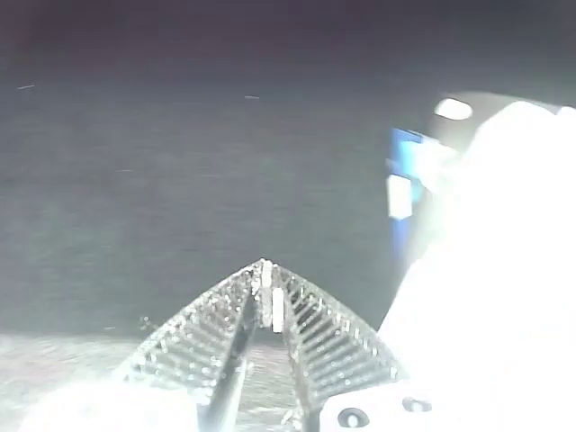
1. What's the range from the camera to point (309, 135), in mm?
244 millimeters
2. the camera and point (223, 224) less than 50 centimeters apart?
Yes
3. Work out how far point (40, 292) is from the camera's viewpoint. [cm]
24.9 centimeters
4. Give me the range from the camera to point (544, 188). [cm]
15.5 centimeters
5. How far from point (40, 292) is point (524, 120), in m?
0.271 meters
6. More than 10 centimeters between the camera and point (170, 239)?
Yes
